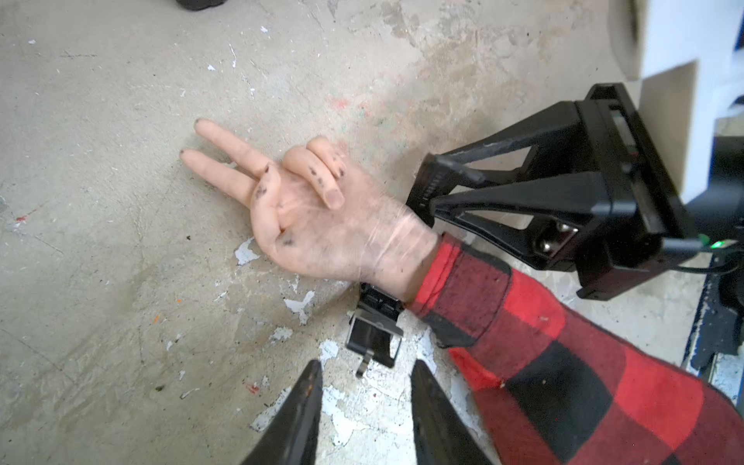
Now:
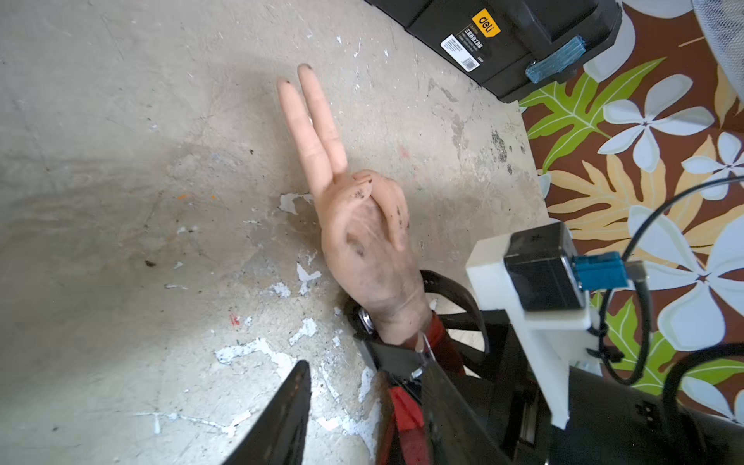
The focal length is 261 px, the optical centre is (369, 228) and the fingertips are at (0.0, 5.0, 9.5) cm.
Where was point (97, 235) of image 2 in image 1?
[113, 392]
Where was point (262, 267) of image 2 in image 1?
[253, 327]
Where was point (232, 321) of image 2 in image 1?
[251, 390]
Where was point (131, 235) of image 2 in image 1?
[136, 376]
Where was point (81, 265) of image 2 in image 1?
[115, 421]
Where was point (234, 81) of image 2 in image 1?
[143, 194]
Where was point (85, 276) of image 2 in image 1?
[122, 427]
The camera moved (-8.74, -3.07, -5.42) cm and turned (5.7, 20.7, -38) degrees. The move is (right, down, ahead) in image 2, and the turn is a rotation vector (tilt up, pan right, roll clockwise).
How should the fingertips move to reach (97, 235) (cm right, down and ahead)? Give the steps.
In image 1: (113, 392)
Lens distortion: small
Corrected for the turn = (113, 392) rotated by (-5.7, -20.7, 38) degrees = (-361, 159)
Parallax in x = -361 − 97 = -458 px
Pixels from centre = -361 − 369 = -730 px
Depth = (focal length × move right − pixels from centre × move ahead) / parallax = (261 × (-8.74) − (-730) × (-5.42)) / (-458) = (-2281.14 − 3956.6) / (-458) = -6237.74 / (-458) = 13.6 cm
Right of the camera = (x − centre x) × depth / focal length = (97 − 369) × 13.6 / 261 = -14.2 cm
Down from the camera = (y − centre y) × depth / focal length = (235 − 228) × 13.6 / 261 = 0.4 cm
Offset = (right, down, depth) − fingertips = (-14.2, 0.4, 13.6) − (0.0, 5.0, 9.5) = (-14.2, -4.6, 4.1) cm
Would the fingertips close on that exact spot? no
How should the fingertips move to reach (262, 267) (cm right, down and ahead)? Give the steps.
In image 1: (253, 327)
Lens distortion: small
Corrected for the turn = (253, 327) rotated by (-5.7, -20.7, 38) degrees = (43, 228)
Parallax in x = 43 − 262 = -219 px
Pixels from centre = 43 − 369 = -326 px
Depth = (focal length × move right − pixels from centre × move ahead) / parallax = (261 × (-8.74) − (-326) × (-5.42)) / (-219) = (-2281.14 − 1766.92) / (-219) = -4048.06 / (-219) = 18.5 cm
Right of the camera ≈ -7.6 cm
Down from the camera ≈ 2.6 cm
Offset = (right, down, depth) − fingertips = (-7.6, 2.6, 18.5) − (0.0, 5.0, 9.5) = (-7.6, -2.4, 9.0) cm
Would the fingertips close on that exact spot? no
